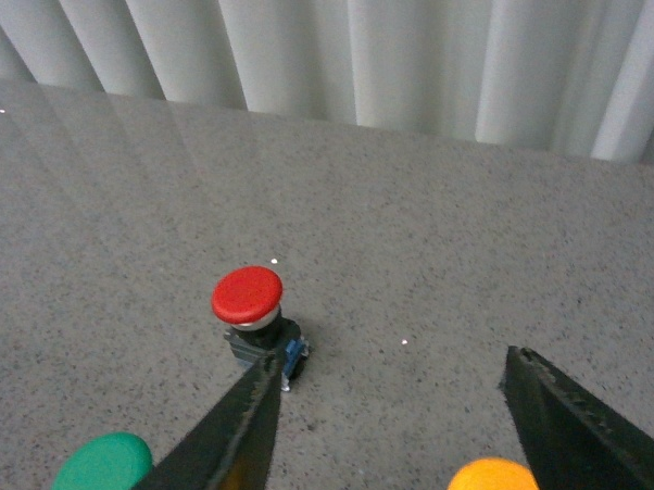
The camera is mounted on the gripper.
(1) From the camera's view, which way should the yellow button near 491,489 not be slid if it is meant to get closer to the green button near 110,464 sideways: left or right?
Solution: right
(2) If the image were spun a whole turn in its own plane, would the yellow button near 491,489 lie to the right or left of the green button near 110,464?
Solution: right
